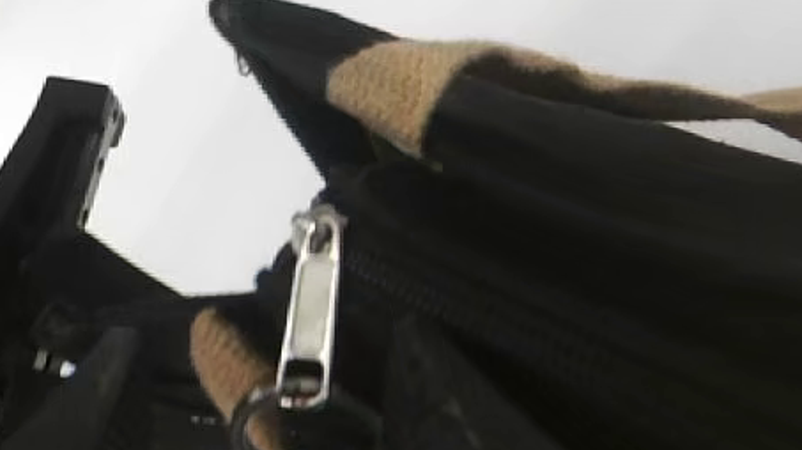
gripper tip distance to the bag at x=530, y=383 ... 3.6 cm
